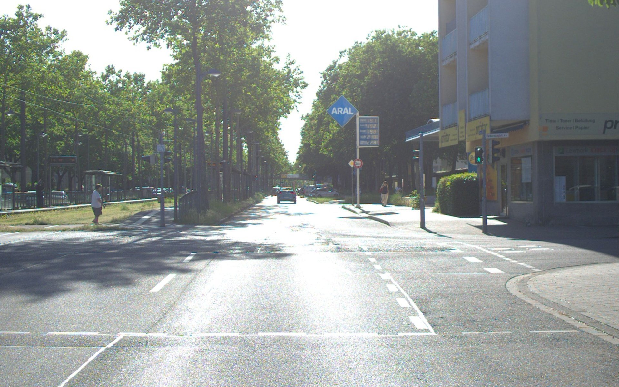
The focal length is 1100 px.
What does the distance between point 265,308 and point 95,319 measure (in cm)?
212

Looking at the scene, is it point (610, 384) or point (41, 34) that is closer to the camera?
point (610, 384)

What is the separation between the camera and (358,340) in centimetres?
1082

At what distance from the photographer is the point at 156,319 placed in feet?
40.8

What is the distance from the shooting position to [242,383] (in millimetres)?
8452

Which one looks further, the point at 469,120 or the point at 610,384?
the point at 469,120

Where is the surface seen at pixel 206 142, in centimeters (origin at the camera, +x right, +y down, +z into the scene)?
(-407, -189, 4466)

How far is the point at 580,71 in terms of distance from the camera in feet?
128

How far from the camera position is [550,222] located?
4010 centimetres

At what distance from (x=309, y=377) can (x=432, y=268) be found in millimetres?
11086

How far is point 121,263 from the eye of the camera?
68.6 feet

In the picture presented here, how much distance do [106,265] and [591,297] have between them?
950cm

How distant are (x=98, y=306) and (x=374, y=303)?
345 cm

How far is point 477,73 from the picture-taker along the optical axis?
43831 millimetres

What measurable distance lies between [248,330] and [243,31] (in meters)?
37.1

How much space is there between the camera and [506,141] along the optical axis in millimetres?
45054

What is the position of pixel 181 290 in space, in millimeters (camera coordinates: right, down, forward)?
(-1786, 1414, 15612)

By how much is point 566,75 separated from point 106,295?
27.2 metres

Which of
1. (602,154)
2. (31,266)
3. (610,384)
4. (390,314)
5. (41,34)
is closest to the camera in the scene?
(610,384)

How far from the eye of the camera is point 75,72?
238 ft

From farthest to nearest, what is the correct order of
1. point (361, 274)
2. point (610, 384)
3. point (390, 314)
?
1. point (361, 274)
2. point (390, 314)
3. point (610, 384)

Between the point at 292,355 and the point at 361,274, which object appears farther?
the point at 361,274

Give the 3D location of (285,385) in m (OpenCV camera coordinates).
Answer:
(-0.17, 1.49, 8.47)
